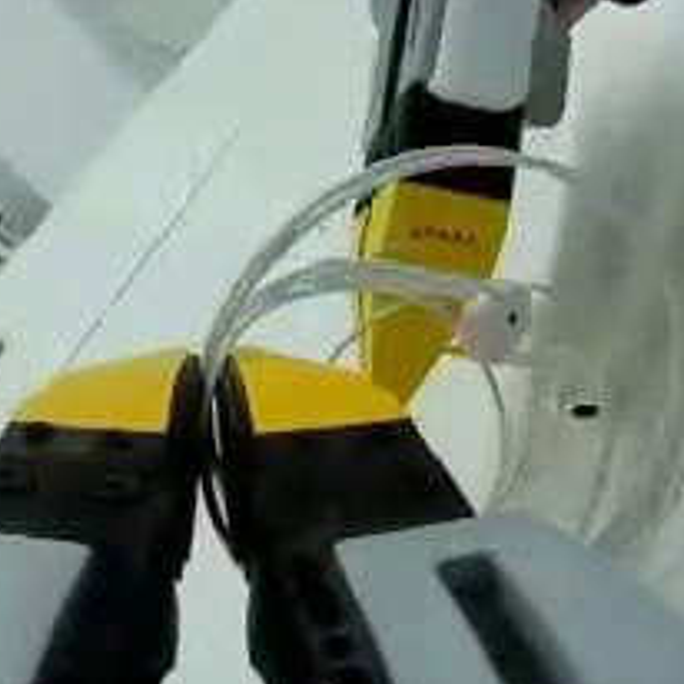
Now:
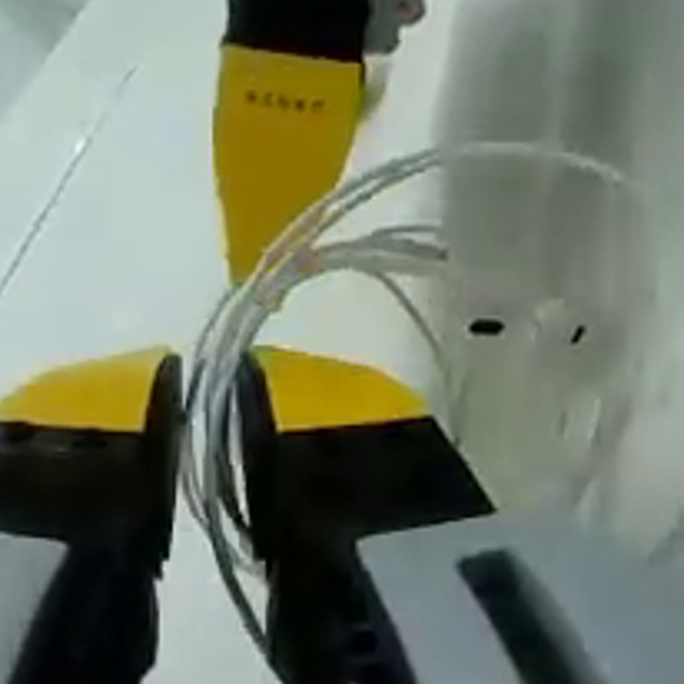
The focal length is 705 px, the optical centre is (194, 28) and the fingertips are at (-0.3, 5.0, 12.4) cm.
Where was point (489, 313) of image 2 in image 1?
[588, 399]
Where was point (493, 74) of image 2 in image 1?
[602, 176]
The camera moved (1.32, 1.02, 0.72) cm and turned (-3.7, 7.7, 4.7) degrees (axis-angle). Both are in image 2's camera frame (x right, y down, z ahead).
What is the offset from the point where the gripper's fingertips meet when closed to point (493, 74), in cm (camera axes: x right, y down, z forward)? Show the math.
Match in image 1: (602, 176)
Lens distortion: too large to triangulate
Depth ≈ 20.5 cm
Right of the camera ≈ 9.3 cm
Down from the camera ≈ 1.4 cm
From the fingertips = (right, down, depth) - fingertips = (9.3, 1.4, 20.5) - (-0.3, 5.0, 12.4) = (9.6, -3.6, 8.1) cm
Is that point where the fingertips would close? no
